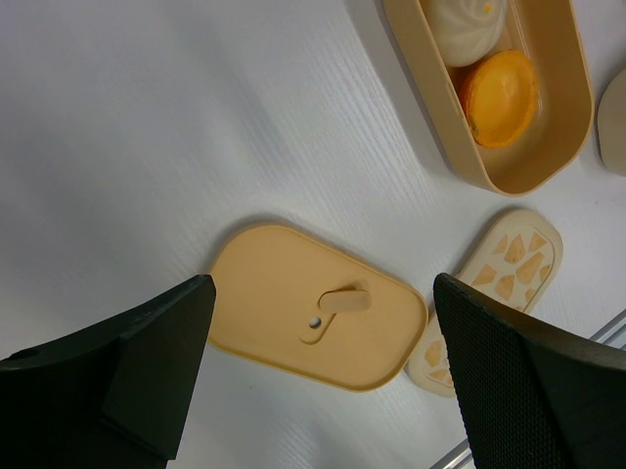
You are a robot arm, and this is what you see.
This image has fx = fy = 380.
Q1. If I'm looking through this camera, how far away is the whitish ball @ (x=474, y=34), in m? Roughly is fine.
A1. 0.23 meters

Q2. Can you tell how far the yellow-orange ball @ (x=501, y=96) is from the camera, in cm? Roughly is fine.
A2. 26 centimeters

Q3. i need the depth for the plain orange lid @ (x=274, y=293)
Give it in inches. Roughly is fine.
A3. 11 inches

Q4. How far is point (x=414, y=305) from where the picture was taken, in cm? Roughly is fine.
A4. 32 centimeters

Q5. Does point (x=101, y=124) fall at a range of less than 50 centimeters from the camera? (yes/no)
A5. Yes

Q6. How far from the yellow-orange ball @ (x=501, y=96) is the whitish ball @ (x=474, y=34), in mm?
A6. 51 millimeters

